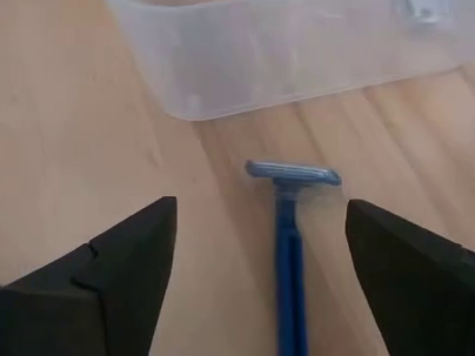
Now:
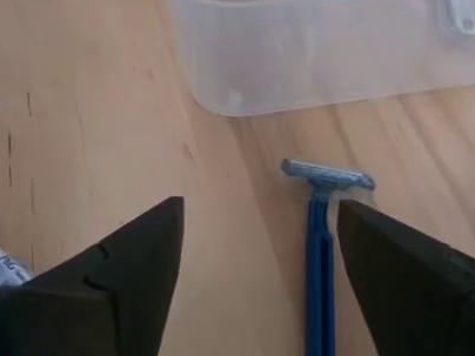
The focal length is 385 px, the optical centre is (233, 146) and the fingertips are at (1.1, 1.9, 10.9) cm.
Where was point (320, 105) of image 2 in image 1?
[284, 103]
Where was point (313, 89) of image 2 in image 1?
[276, 88]
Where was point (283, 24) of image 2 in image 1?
[243, 23]
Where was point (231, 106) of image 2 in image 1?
[194, 110]
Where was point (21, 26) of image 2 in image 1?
out of view
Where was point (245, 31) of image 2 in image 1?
[203, 33]
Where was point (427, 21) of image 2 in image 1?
[386, 12]
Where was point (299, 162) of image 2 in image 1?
[262, 163]
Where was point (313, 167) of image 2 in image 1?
[277, 166]
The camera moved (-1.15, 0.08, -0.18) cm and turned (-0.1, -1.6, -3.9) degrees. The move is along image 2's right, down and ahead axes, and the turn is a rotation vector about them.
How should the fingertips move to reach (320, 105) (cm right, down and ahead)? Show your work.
Same point in image 1: (284, 103)
Lens distortion: small
With the camera's turn undone = (284, 103) rotated by (0.1, 1.6, 3.9) degrees = (298, 106)
Parallax in x = 298 - 320 = -22 px
Pixels from centre = 298 - 233 = 65 px
Depth = (focal length * move right - pixels from centre * move ahead) / parallax = (385 * (-1.15) - 65 * (-0.18)) / (-22) = (-442.75 - (-11.7)) / (-22) = -431.05 / (-22) = 19.6 cm
Right of the camera = (x - centre x) * depth / focal length = (320 - 233) * 19.6 / 385 = 4.4 cm
Down from the camera = (y - centre y) * depth / focal length = (105 - 146) * 19.6 / 385 = -2.1 cm
Offset = (right, down, depth) - fingertips = (4.4, -2.1, 19.6) - (1.1, 1.9, 10.9) = (3.3, -4.0, 8.7) cm
Between the fingers? no
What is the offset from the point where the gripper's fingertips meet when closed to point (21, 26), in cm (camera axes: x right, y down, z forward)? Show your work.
Same point in image 1: out of view, so can't triangulate
Depth by eye: about 20.1 cm
Right of the camera: about -11.2 cm
Down from the camera: about -6.4 cm
Offset = (right, down, depth) - fingertips = (-11.2, -6.4, 20.1) - (1.1, 1.9, 10.9) = (-12.3, -8.3, 9.2) cm
Between the fingers? no
